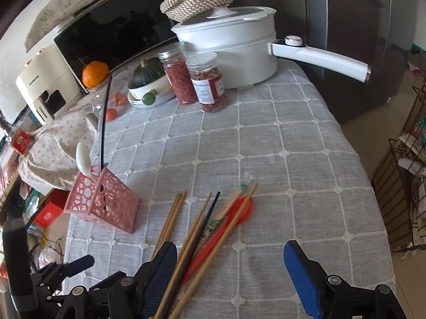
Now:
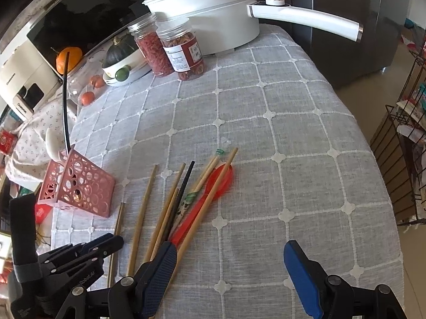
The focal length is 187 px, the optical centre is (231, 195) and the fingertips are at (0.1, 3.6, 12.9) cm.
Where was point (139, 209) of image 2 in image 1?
[165, 229]
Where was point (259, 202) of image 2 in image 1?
[274, 230]
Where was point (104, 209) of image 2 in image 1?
[128, 225]
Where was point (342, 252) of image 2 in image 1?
[341, 274]
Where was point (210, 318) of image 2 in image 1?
out of view
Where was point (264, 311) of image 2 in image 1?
out of view
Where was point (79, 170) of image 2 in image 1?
[109, 187]
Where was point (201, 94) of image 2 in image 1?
[224, 128]
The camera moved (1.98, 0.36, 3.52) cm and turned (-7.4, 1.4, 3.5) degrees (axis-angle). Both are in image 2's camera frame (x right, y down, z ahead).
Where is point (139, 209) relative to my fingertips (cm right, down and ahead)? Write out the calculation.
Same point in image 1: (165, 229)
Lens distortion: too large to triangulate
Estimated depth: about 22.1 cm
Right of the camera: about -11.8 cm
Down from the camera: about 1.8 cm
Offset = (right, down, depth) - fingertips = (-11.8, 1.8, 22.1) - (0.1, 3.6, 12.9) = (-11.9, -1.8, 9.2) cm
Would closing now pinch that exact spot? no
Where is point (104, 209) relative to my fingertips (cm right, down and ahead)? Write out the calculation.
Same point in image 1: (128, 225)
Lens distortion: too large to triangulate
Estimated depth: about 22.5 cm
Right of the camera: about -18.4 cm
Down from the camera: about 2.0 cm
Offset = (right, down, depth) - fingertips = (-18.4, 2.0, 22.5) - (0.1, 3.6, 12.9) = (-18.5, -1.6, 9.6) cm
Would closing now pinch that exact spot? no
